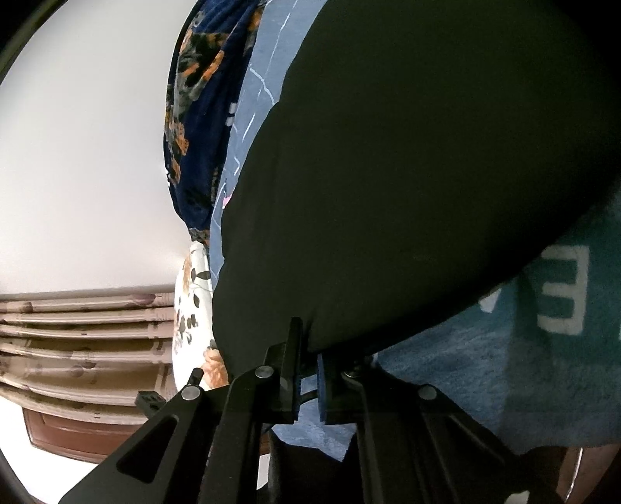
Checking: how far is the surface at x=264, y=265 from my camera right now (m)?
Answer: 0.176 m
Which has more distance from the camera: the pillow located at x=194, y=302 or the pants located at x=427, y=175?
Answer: The pillow
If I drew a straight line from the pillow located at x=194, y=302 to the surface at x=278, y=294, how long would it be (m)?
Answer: 0.739 m
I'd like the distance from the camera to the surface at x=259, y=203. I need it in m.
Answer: 0.185 m
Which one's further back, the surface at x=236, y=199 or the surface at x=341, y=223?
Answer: The surface at x=236, y=199
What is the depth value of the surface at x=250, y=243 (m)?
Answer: 0.204 m
